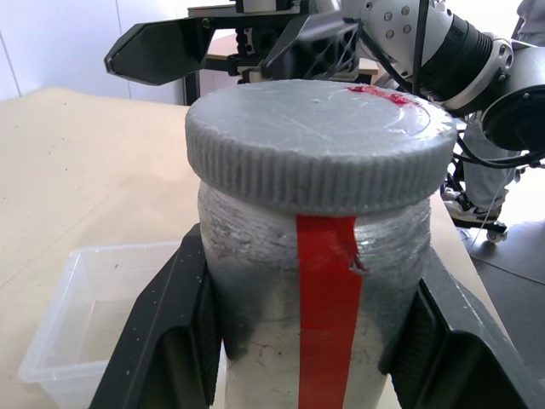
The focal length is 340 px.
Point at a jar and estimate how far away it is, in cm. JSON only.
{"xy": [317, 282], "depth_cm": 5.6}
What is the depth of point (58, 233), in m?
0.352
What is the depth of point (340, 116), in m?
0.063
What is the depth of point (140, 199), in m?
0.419
